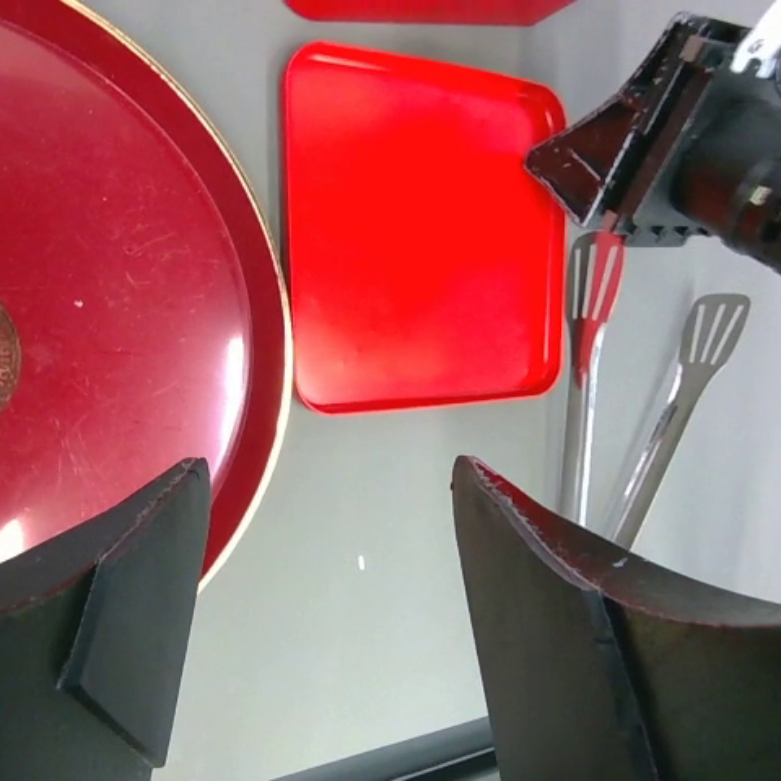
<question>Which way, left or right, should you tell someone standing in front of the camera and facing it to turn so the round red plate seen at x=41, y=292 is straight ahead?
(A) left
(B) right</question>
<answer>(B)</answer>
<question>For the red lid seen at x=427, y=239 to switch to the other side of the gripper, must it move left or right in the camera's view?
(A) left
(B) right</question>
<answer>(A)</answer>
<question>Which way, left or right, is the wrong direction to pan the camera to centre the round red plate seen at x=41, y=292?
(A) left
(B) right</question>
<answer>(B)</answer>
